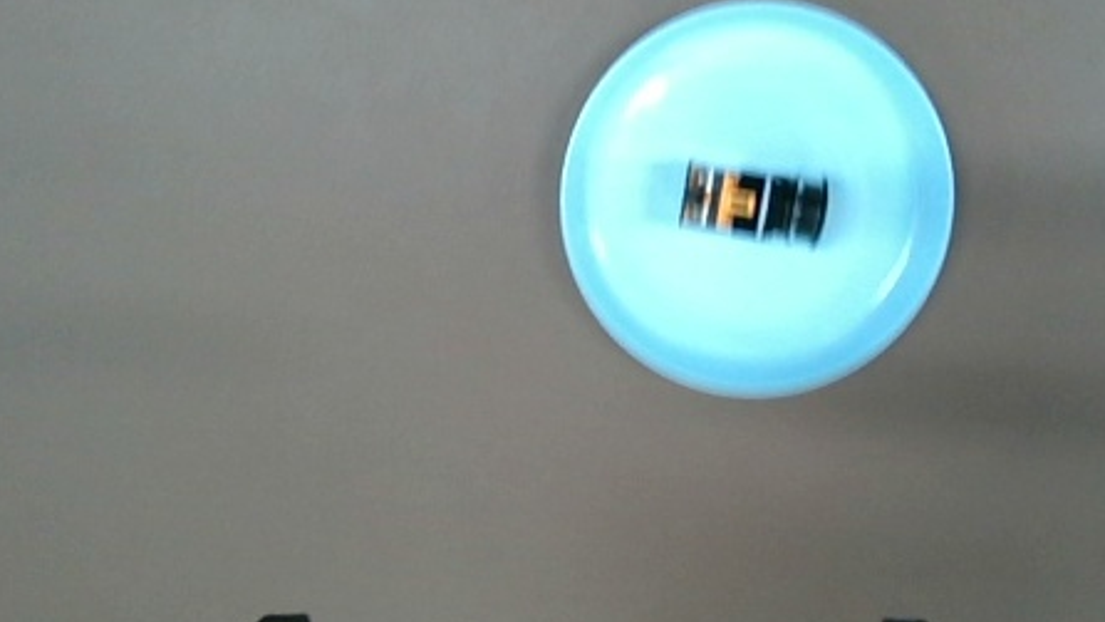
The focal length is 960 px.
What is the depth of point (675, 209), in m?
0.47
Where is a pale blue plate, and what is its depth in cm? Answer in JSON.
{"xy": [779, 87], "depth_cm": 45.4}
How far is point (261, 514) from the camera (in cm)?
52.3
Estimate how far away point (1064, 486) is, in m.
0.49
